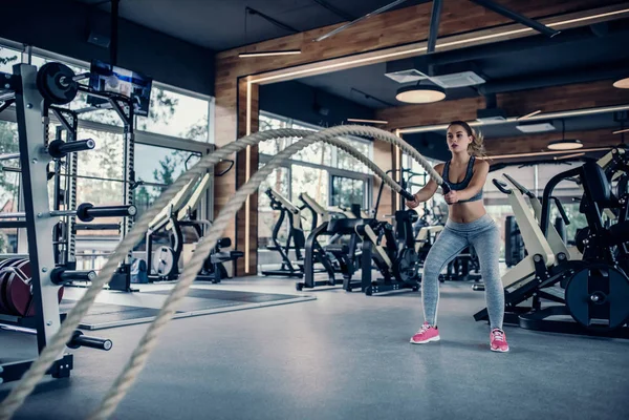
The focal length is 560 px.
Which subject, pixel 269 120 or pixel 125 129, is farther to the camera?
pixel 269 120

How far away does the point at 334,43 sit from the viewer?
805cm

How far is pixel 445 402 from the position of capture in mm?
2068

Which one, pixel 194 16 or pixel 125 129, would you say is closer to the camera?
pixel 125 129

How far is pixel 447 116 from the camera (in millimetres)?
12102

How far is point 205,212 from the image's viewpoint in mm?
9141

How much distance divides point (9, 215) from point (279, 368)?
1405 mm

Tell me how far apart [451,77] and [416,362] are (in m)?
6.90

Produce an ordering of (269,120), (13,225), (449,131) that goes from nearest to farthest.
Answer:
(13,225)
(449,131)
(269,120)

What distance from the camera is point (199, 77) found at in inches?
357

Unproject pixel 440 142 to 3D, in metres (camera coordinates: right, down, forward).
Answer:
(3.56, -1.90, 15.79)

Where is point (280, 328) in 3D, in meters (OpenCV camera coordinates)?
(-0.23, 0.80, 3.82)

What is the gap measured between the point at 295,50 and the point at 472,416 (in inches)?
279

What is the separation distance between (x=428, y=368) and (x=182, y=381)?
1127 mm

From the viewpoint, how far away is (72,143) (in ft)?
7.70

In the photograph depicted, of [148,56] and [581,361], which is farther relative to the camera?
[148,56]

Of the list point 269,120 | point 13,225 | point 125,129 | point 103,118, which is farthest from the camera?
point 269,120

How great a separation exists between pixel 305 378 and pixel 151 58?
6.98 metres

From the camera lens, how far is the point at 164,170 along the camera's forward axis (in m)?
8.59

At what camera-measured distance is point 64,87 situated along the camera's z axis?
2.41 metres

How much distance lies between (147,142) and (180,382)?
252 inches

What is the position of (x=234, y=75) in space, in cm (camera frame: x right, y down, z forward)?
(-130, -218, 909)

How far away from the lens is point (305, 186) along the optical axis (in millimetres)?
11320
